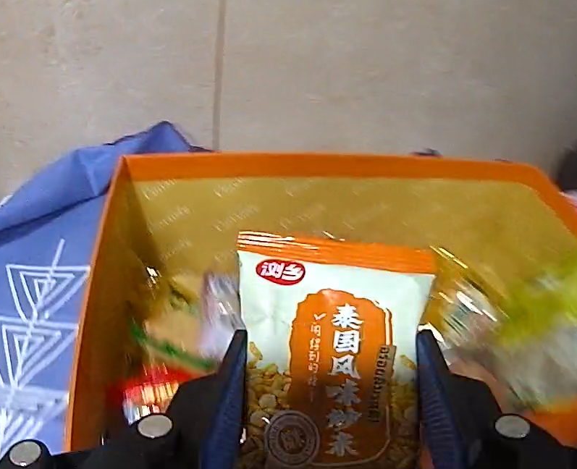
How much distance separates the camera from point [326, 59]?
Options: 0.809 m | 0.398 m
0.398 m
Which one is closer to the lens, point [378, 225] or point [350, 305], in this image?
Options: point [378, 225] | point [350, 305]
point [350, 305]
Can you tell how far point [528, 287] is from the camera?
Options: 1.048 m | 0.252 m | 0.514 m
0.252 m
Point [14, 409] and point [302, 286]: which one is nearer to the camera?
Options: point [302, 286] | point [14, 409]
point [302, 286]
